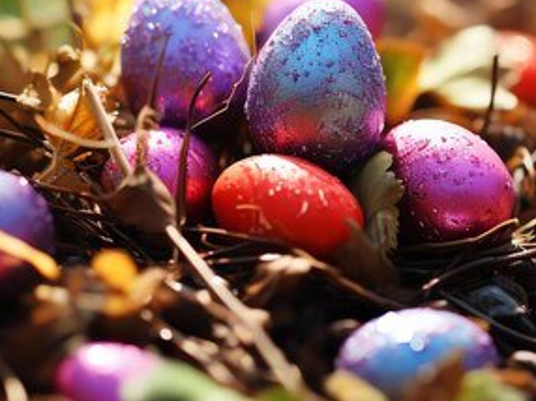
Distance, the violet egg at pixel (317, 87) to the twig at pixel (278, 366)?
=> 76 millimetres.
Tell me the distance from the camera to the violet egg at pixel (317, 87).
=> 422 millimetres.
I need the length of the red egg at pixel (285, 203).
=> 36 millimetres.
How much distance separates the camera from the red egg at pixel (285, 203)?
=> 410 millimetres.
